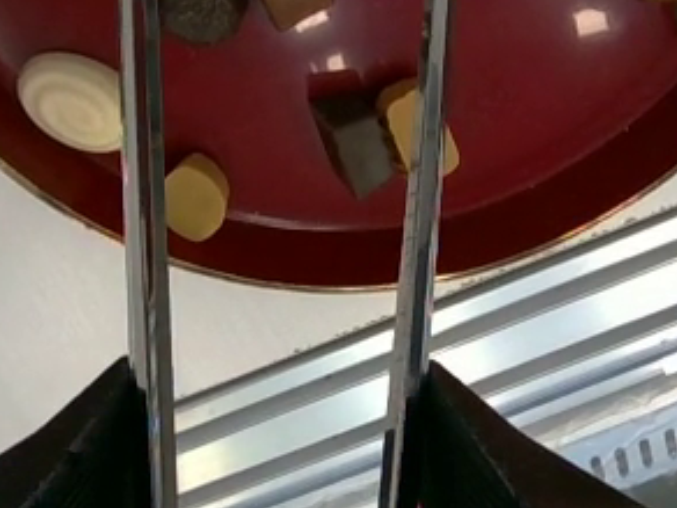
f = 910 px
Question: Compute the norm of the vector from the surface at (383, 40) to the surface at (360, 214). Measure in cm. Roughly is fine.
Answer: 6

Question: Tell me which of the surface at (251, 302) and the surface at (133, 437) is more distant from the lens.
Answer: surface at (251, 302)

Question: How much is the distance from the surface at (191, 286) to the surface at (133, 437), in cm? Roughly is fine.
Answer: 20

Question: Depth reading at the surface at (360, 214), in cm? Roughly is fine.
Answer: 31

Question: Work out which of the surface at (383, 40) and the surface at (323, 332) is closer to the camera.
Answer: surface at (383, 40)

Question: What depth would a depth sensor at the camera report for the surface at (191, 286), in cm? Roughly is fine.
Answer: 33

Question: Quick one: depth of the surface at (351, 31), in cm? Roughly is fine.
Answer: 28

